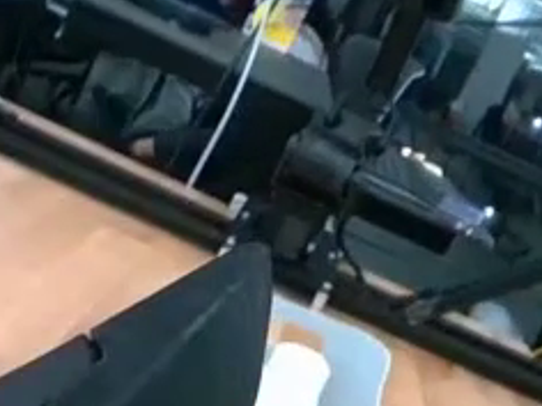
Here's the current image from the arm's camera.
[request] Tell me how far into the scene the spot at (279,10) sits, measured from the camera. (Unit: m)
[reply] 1.615
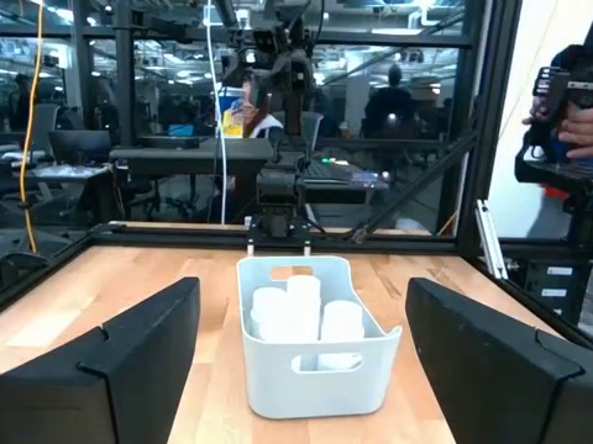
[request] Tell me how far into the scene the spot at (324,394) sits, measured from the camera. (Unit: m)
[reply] 0.343
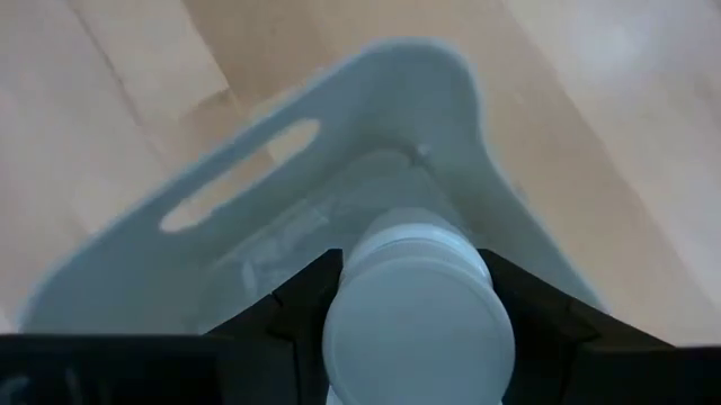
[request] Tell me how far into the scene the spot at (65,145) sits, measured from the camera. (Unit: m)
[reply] 0.175
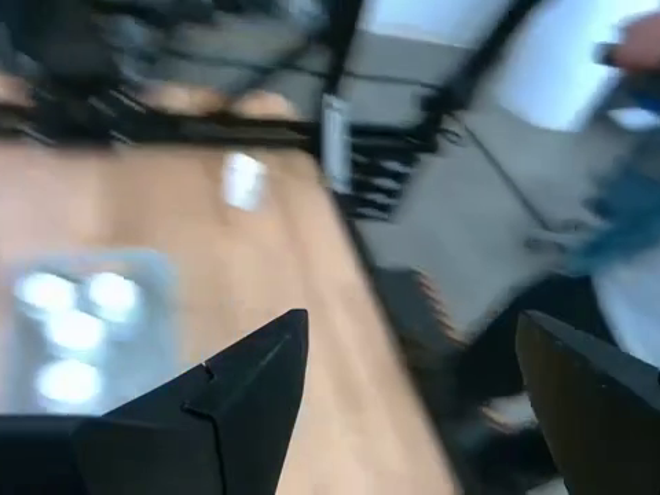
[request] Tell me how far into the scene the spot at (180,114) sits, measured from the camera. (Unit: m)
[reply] 0.766
